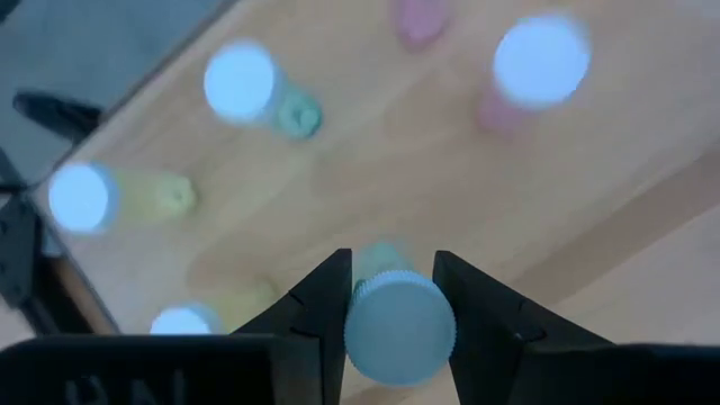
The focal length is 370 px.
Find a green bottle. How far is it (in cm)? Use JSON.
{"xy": [261, 95], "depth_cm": 12.4}
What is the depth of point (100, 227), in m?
0.142
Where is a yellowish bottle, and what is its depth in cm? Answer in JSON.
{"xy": [115, 197], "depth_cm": 14.1}
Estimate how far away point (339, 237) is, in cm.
18.5
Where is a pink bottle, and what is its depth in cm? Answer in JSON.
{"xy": [529, 74], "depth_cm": 10.9}
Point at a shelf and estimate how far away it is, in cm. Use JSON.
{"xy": [371, 158], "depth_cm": 18.0}
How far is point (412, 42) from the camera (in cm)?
17.2
